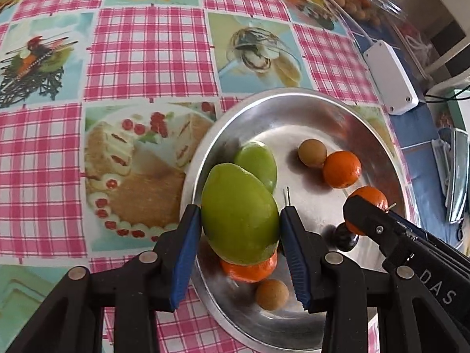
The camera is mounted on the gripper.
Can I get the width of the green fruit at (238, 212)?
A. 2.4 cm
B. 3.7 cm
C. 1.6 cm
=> B
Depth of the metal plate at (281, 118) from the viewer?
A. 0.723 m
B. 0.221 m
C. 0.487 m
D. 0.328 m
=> B
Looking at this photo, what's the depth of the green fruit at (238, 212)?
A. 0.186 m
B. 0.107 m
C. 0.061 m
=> B
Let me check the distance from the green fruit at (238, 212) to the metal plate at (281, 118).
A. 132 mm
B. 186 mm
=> A
